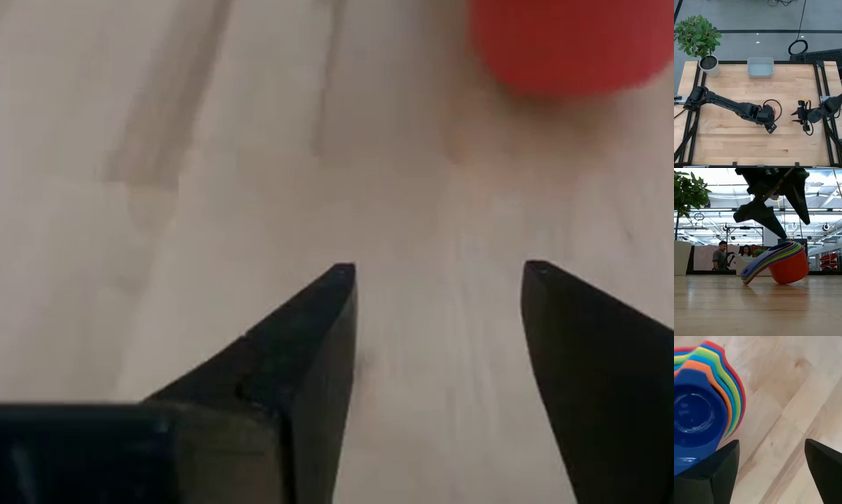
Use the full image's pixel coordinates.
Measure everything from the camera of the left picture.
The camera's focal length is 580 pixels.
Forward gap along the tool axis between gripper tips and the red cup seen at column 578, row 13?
The red cup seen at column 578, row 13 is 9.9 cm ahead.
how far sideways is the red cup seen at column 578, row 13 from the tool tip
5.2 cm right, more or less.
